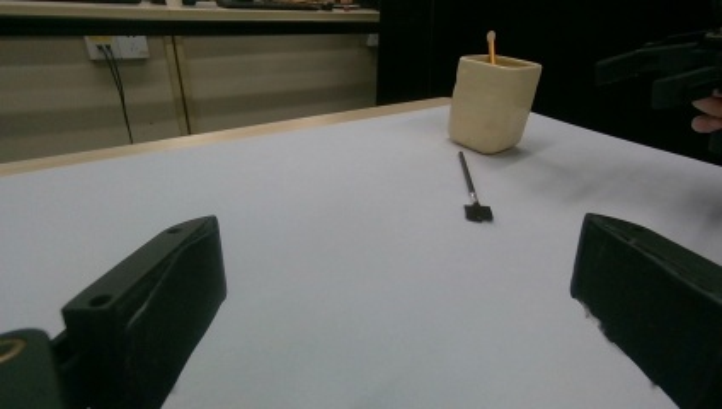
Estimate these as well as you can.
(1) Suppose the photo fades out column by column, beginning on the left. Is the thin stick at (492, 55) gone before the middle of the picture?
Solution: no
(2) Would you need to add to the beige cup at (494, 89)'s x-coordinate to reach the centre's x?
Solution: no
